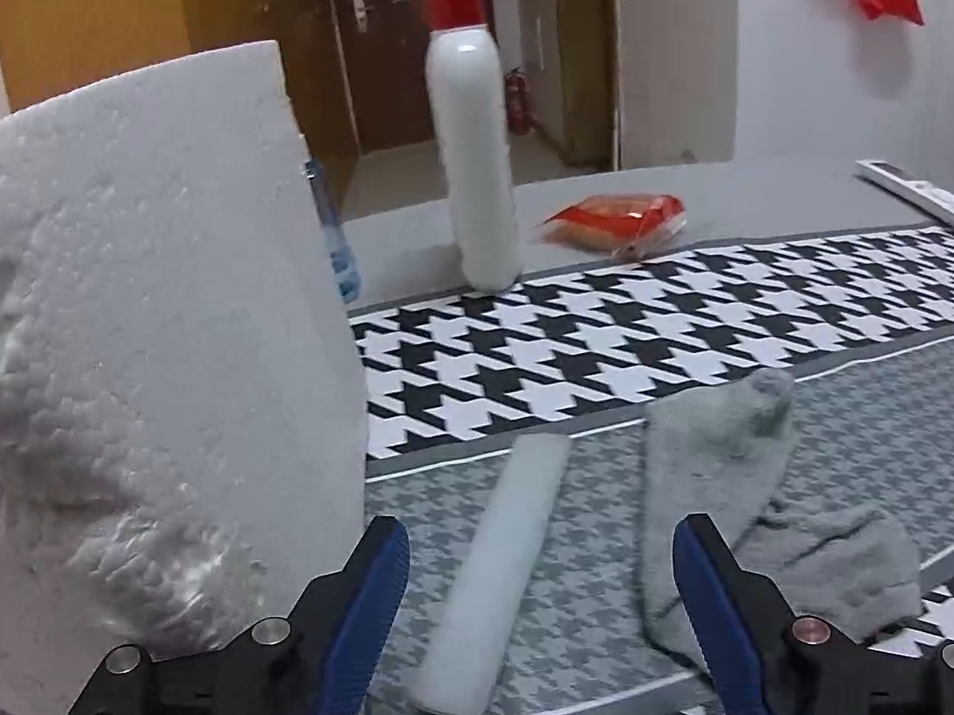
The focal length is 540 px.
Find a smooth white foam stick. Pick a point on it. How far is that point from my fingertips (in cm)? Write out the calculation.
Where the fingertips would meet: pixel (538, 524), depth ≈ 13.1 cm
Smooth white foam stick: pixel (454, 681), depth ≈ 13.1 cm
Ahead = object depth - fingertip depth = 13.1 - 13.1 = 0.0 cm
Right of the fingertips ≈ -2.3 cm
Down from the fingertips ≈ 4.7 cm
Straight-line distance = sqrt(ahead^2 + right^2 + down^2) = sqrt(0.0^2 + (-2.3)^2 + 4.7^2) = 5.2 cm
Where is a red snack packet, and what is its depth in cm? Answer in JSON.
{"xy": [624, 226], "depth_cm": 31.1}
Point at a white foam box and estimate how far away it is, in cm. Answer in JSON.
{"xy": [98, 380], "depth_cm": 5.5}
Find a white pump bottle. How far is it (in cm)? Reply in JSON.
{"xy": [464, 80], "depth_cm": 22.6}
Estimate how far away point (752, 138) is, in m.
1.196
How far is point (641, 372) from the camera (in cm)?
23.8
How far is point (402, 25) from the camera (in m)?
2.884
